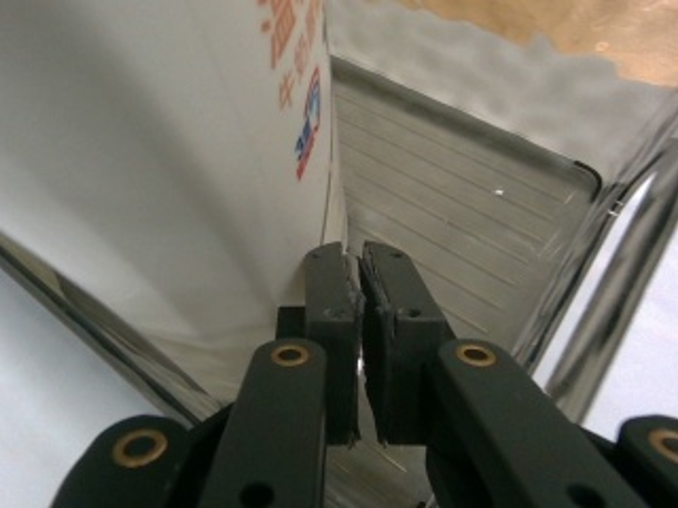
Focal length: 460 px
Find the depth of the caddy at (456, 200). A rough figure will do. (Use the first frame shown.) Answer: Around 7 inches.
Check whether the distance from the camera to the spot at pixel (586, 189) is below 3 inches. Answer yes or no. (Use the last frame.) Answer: no
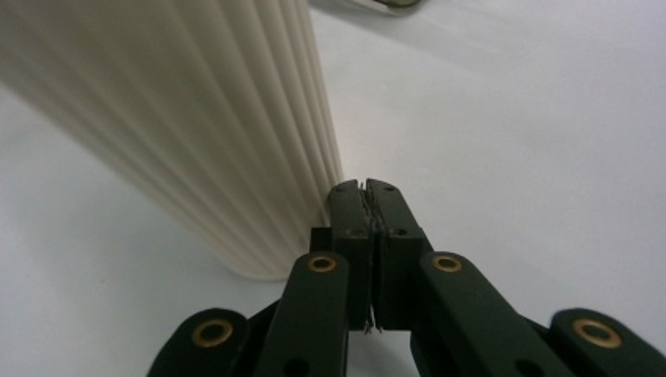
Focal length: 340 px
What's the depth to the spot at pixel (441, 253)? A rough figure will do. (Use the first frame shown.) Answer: 7 inches or so.
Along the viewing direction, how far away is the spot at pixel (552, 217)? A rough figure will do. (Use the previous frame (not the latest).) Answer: I'd say 7 inches.
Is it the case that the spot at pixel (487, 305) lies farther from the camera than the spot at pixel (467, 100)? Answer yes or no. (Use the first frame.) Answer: no
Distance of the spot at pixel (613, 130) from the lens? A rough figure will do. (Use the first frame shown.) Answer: That's 6 inches.
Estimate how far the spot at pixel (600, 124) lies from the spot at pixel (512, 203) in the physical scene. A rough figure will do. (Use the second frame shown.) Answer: Approximately 2 inches.
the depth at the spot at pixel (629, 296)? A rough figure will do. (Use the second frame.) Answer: The depth is 4 inches.
